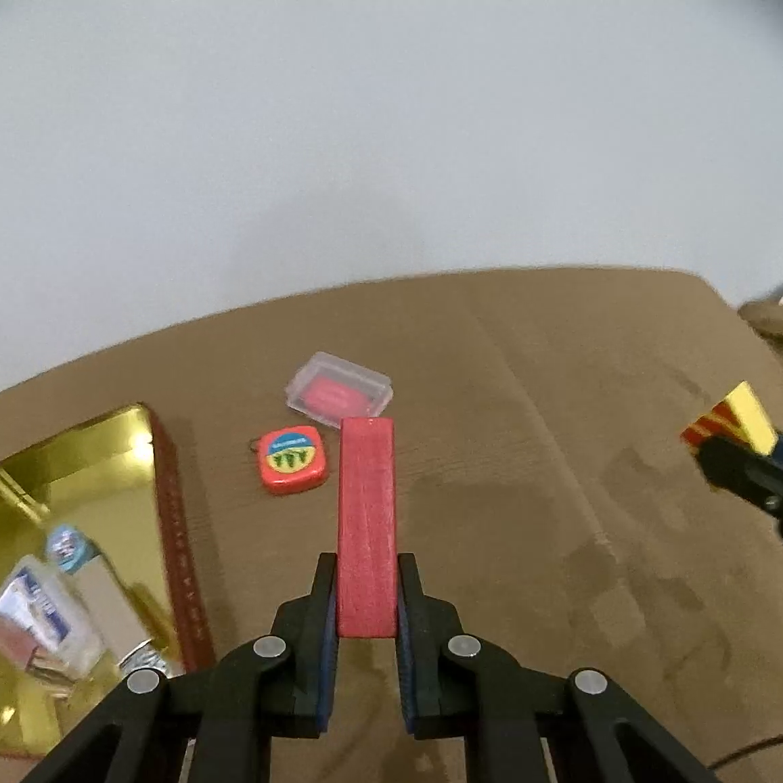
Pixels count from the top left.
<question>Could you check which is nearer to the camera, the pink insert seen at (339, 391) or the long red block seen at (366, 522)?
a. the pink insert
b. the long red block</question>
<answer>b. the long red block</answer>
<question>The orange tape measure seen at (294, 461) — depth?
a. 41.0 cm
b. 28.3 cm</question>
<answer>b. 28.3 cm</answer>
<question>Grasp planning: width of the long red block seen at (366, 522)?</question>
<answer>1.5 cm</answer>
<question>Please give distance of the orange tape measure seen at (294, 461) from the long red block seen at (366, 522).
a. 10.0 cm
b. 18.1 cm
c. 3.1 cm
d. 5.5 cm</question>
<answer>b. 18.1 cm</answer>
